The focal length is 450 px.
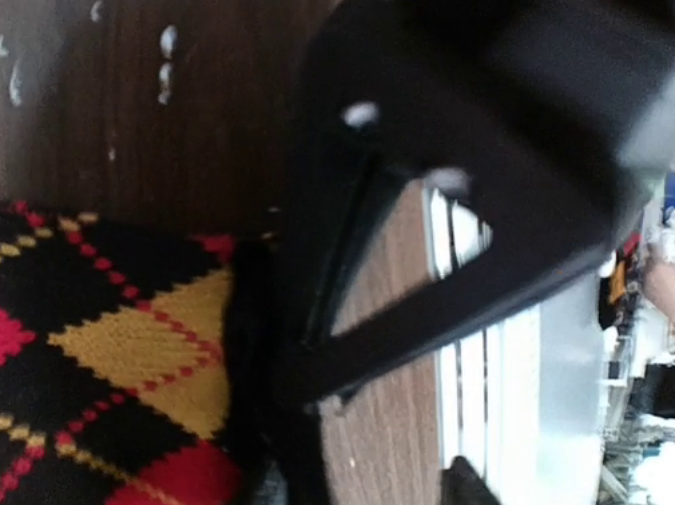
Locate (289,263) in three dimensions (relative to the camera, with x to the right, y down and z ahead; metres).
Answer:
(-0.010, 0.002, 0.092)

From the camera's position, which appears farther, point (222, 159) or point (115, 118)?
point (222, 159)

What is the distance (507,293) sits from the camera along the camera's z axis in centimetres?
6.0

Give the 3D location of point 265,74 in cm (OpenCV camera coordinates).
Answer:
(-1.9, -4.6, 10.9)

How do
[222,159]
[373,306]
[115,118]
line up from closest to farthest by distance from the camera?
[115,118]
[222,159]
[373,306]

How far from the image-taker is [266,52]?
0.358 feet

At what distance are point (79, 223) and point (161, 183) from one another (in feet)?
0.068

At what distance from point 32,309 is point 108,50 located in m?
0.052

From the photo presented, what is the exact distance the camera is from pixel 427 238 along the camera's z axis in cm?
17.1

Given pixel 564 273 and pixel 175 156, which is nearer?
pixel 564 273

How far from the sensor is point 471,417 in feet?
0.671

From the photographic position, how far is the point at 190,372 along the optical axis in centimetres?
8.7

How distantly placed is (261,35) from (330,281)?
2.61 inches

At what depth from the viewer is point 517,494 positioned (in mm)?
273

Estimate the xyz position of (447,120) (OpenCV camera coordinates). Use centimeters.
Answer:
(1.6, -1.9, 6.2)

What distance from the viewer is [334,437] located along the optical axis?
0.130m

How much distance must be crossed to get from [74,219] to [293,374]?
5.4 cm

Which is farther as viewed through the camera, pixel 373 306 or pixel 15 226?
pixel 373 306

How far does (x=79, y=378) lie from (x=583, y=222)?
0.276 ft

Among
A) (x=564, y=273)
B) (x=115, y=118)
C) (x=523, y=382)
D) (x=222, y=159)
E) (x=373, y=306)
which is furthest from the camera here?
(x=523, y=382)

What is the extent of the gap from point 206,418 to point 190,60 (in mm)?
79

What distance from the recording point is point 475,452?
8.31 inches

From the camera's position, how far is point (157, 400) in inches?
3.20
